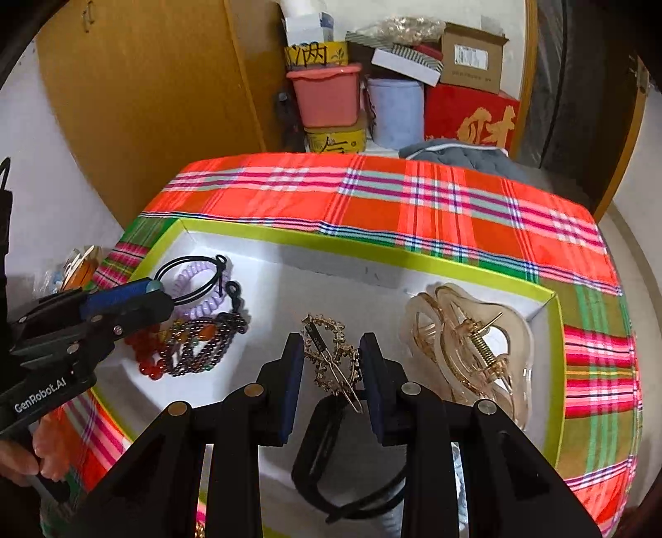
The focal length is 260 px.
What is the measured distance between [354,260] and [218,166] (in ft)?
0.868

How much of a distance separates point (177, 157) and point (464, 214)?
727 millimetres

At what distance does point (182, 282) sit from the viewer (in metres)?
0.178

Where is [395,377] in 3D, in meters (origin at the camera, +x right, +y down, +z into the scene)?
(0.024, 0.036, 0.085)

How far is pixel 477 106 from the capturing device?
654 mm

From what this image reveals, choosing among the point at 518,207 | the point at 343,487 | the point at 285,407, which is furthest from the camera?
the point at 518,207

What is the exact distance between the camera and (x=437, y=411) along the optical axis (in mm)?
64

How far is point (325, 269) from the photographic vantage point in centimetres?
16.6

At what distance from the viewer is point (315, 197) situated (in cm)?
22.4

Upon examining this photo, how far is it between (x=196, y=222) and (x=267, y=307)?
3.75 inches

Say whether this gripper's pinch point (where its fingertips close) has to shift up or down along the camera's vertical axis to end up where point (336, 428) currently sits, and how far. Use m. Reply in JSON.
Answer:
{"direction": "down", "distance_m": 0.033}

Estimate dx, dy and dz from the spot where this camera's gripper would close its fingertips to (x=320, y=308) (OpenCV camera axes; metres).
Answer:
(-0.006, -0.018, 0.026)

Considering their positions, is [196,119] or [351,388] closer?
[351,388]

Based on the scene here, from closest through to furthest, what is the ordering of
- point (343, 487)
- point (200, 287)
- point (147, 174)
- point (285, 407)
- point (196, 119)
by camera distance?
1. point (285, 407)
2. point (343, 487)
3. point (200, 287)
4. point (196, 119)
5. point (147, 174)

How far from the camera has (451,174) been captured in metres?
0.226

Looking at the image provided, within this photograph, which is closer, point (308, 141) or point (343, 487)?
point (343, 487)

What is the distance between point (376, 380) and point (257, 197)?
21.2 centimetres

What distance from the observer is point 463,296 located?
4.18 inches

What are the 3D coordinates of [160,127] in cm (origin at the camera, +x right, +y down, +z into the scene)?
(-45.6, -40.5, 48.5)

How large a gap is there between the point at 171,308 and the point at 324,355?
9.2 cm

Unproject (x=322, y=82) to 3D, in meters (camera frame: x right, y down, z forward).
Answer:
(-0.021, -0.574, 0.586)

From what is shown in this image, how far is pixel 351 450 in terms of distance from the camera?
106 millimetres

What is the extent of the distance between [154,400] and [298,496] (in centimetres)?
10.9

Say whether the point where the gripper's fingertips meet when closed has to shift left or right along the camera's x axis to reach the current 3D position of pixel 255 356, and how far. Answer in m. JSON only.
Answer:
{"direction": "left", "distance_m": 0.045}

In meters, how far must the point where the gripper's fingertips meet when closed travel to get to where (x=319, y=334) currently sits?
0.011

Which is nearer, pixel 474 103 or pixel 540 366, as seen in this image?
pixel 540 366

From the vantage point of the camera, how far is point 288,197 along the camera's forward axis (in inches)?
9.09
